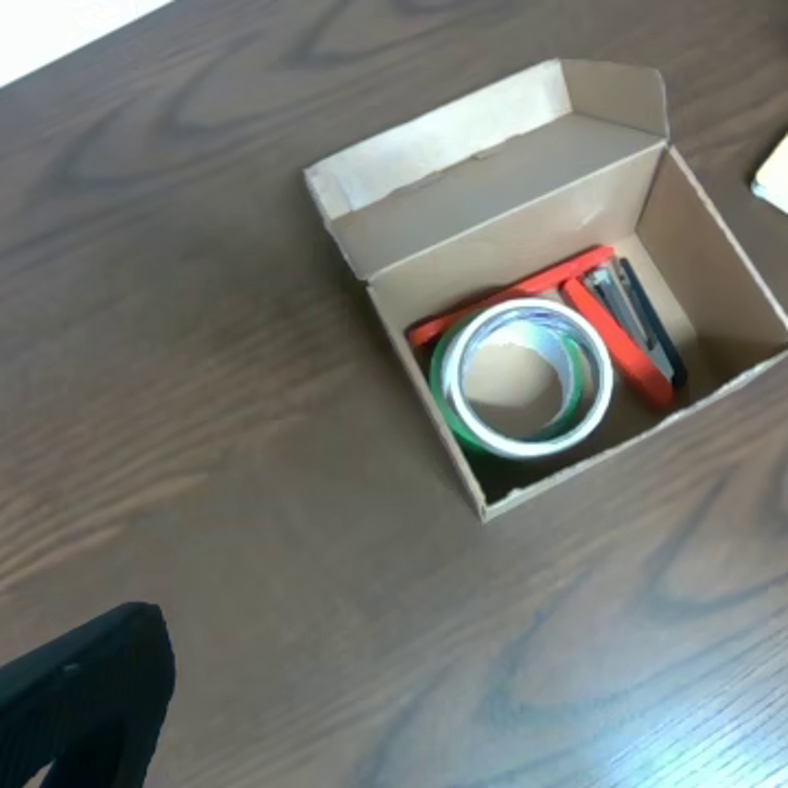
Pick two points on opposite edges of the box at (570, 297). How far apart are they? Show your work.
Real span ≈ 26.3 cm
Edge pixels: (465, 97), (644, 436)
Apparent span = √((644 − 465)² + (436 − 97)²) = 383 px
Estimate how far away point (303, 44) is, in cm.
54.4
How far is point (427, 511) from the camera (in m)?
0.45
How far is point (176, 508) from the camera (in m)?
0.45
